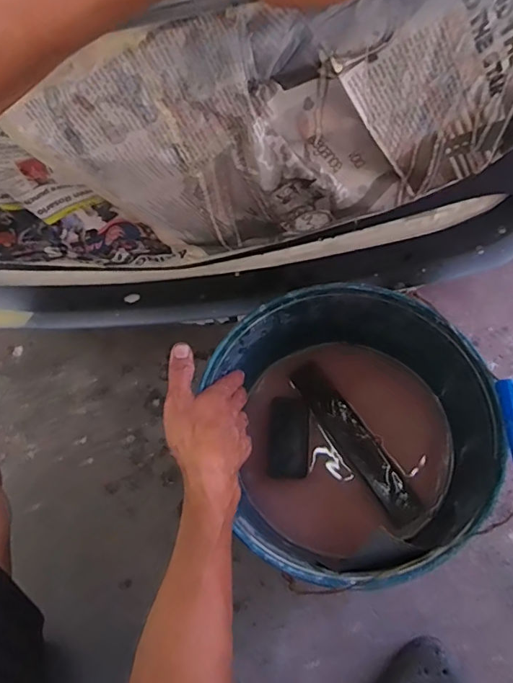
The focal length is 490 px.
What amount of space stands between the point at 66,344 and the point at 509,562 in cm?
82.7

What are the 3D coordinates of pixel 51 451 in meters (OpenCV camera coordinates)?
(-0.367, 0.197, 0.876)

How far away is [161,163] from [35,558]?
0.739 m

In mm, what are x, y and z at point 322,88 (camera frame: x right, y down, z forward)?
(48, -183, 350)

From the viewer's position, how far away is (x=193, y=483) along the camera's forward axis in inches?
17.29

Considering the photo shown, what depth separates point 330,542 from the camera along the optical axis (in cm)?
61.3

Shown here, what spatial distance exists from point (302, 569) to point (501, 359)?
54.2 centimetres

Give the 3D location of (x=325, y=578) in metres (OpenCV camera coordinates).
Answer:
(0.063, 0.217, 0.451)

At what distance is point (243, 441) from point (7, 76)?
387 millimetres

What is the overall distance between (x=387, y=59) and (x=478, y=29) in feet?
0.207

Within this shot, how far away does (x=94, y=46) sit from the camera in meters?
0.303

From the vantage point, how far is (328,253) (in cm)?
68.6

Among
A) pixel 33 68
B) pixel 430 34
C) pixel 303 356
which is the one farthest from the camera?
pixel 303 356

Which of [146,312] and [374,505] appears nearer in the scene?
[374,505]

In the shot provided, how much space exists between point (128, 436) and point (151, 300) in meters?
0.287

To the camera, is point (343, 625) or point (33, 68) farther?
point (343, 625)

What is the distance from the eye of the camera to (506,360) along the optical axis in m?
0.815

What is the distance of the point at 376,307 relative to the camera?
599mm

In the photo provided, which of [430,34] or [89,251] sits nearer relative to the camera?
[430,34]

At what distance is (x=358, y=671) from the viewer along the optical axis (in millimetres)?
698

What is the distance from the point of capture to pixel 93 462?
2.828 feet

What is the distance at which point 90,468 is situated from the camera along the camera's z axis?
85.9 centimetres

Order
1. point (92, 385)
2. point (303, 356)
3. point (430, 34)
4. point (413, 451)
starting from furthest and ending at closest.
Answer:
point (92, 385) > point (303, 356) > point (413, 451) > point (430, 34)
